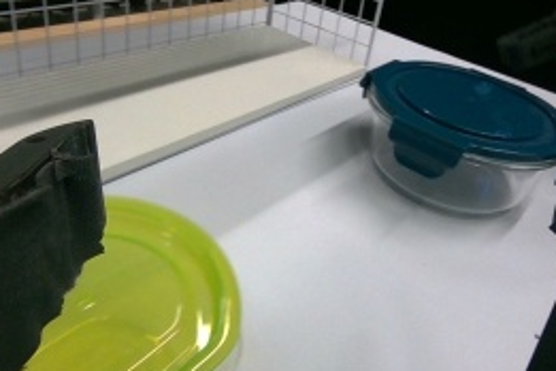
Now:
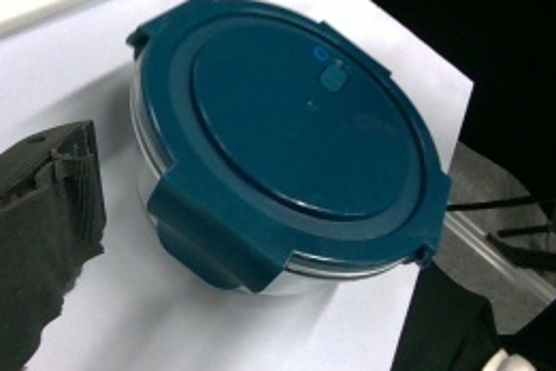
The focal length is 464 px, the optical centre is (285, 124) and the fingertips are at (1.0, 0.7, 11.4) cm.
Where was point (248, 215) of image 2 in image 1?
[444, 132]
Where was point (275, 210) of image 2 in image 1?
[461, 133]
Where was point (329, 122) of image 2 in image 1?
[485, 104]
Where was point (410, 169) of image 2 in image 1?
[545, 124]
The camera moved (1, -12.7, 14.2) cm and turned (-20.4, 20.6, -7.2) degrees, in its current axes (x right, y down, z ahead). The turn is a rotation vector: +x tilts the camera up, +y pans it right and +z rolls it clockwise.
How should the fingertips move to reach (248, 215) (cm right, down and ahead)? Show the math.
Match in image 1: (444, 132)
Lens distortion: small
With the camera's turn undone = (444, 132) rotated by (20.4, -20.6, 7.2) degrees = (282, -27)
Disparity in y = -27 - 215 = -242 px
Pixels from centre = -27 - 124 = -151 px
Depth = (focal length * move down - pixels from centre * move ahead) / disparity = (464 * (-12.7) - (-151) * 14.2) / (-242) = (-5892.8 - (-2144.2)) / (-242) = -3748.6 / (-242) = 15.5 cm
Right of the camera = (x - centre x) * depth / focal length = (248 - 285) * 15.5 / 464 = -1.2 cm
Down from the camera = (y - centre y) * depth / focal length = (215 - 124) * 15.5 / 464 = 3.0 cm
Offset = (right, down, depth) - fingertips = (-1.2, 3.0, 15.5) - (1.0, 0.7, 11.4) = (-2.2, 2.3, 4.1) cm
Between the fingers? no
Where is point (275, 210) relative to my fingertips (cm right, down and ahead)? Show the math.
Match in image 1: (461, 133)
Lens distortion: small
With the camera's turn undone = (461, 133) rotated by (20.4, -20.6, 7.2) degrees = (297, -23)
Disparity in y = -23 - 210 = -233 px
Pixels from centre = -23 - 124 = -147 px
Depth = (focal length * move down - pixels from centre * move ahead) / disparity = (464 * (-12.7) - (-147) * 14.2) / (-233) = (-5892.8 - (-2087.4)) / (-233) = -3805.4 / (-233) = 16.3 cm
Right of the camera = (x - centre x) * depth / focal length = (275 - 285) * 16.3 / 464 = -0.4 cm
Down from the camera = (y - centre y) * depth / focal length = (210 - 124) * 16.3 / 464 = 3.0 cm
Offset = (right, down, depth) - fingertips = (-0.4, 3.0, 16.3) - (1.0, 0.7, 11.4) = (-1.4, 2.3, 4.9) cm
Between the fingers? no
